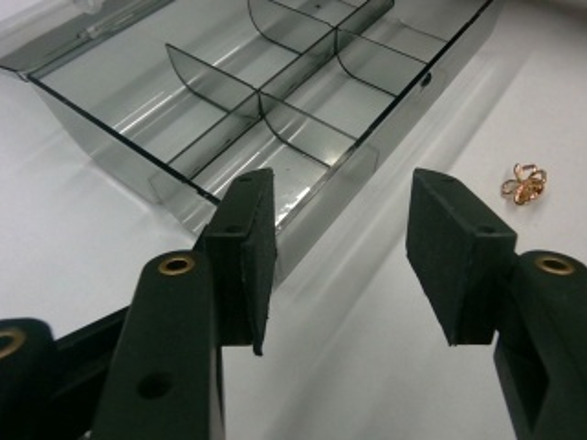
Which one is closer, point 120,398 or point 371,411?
point 120,398

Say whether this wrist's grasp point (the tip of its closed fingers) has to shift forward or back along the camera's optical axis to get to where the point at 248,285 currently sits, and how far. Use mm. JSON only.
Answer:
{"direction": "back", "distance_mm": 30}

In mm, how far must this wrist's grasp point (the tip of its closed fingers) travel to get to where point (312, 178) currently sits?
69

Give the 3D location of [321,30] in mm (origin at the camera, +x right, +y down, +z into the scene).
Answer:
(15, -99, 207)

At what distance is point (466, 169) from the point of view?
177mm

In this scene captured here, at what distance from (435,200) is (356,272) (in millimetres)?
69

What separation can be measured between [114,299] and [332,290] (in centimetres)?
8.2

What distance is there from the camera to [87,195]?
0.181 meters

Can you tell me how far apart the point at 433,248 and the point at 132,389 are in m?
0.066

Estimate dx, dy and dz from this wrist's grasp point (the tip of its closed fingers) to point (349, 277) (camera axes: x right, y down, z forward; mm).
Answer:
(11, 27, 44)

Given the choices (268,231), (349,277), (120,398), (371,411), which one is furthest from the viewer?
(349,277)

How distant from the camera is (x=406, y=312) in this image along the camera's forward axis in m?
0.143

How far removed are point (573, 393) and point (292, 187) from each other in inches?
5.30

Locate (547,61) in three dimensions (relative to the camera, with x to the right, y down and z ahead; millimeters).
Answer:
(143, -90, 215)

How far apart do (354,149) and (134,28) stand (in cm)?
12.0

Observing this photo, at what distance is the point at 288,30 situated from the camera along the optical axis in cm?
22.4

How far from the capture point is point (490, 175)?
0.571 ft

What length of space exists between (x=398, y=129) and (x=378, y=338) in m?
0.083

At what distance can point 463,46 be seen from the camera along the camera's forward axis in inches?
6.83

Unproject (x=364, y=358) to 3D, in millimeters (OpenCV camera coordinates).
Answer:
(24, 47, 135)

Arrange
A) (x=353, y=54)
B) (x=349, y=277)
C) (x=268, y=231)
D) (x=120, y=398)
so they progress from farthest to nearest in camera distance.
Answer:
(x=353, y=54)
(x=349, y=277)
(x=268, y=231)
(x=120, y=398)

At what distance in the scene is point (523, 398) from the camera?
0.207ft

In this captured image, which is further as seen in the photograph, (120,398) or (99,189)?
(99,189)

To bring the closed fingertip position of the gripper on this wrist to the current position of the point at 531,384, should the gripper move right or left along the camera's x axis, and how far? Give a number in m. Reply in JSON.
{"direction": "right", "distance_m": 0.029}

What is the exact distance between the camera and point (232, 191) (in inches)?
3.63

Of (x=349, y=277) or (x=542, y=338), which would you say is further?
(x=349, y=277)

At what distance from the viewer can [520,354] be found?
6.9 centimetres
